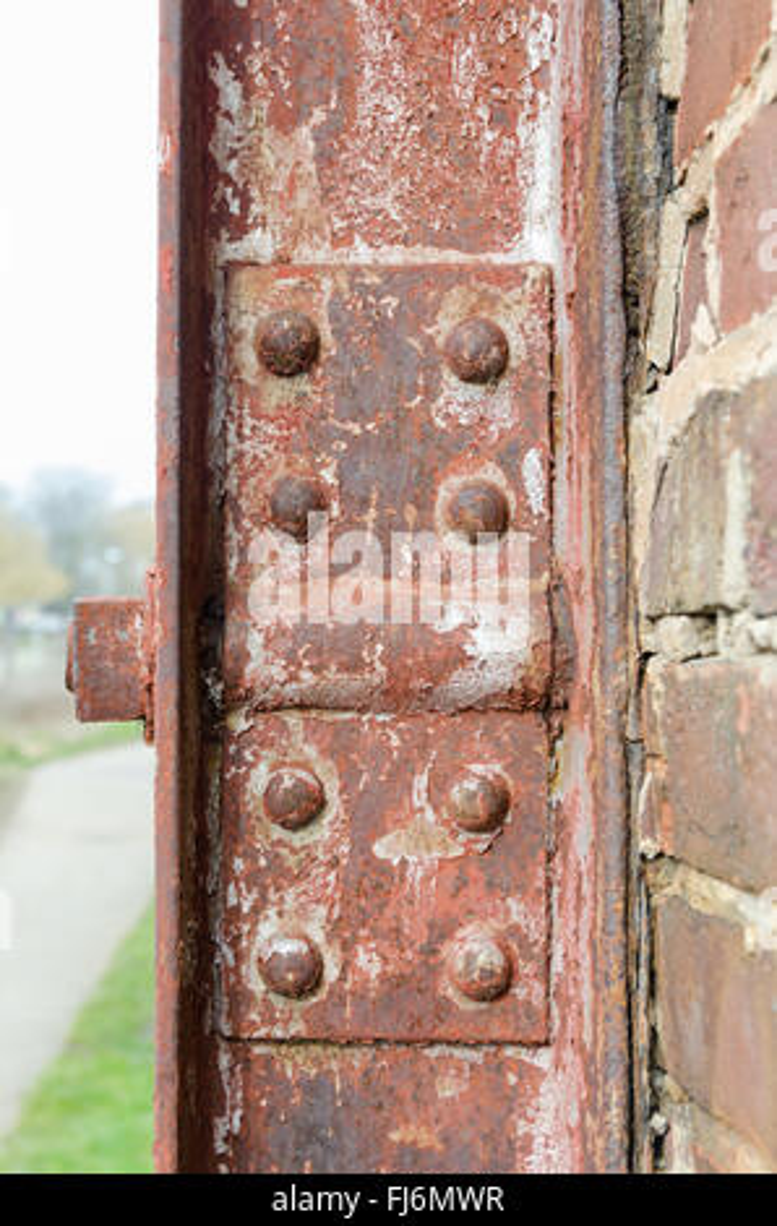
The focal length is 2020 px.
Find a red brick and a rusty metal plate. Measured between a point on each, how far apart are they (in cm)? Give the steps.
Red brick: pixel (692, 283), depth ≈ 73.6 cm
Rusty metal plate: pixel (381, 486), depth ≈ 78.2 cm
Gap in the image plane ≈ 13.3 cm
Depth gap = 78.2 - 73.6 = 4.6 cm
Straight-line distance = √(gap in the image plane² + depth gap²) = √(13.3² + 4.6²) = 14.1 cm
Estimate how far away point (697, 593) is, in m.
0.709
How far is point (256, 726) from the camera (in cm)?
77.5
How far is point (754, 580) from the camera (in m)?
0.673
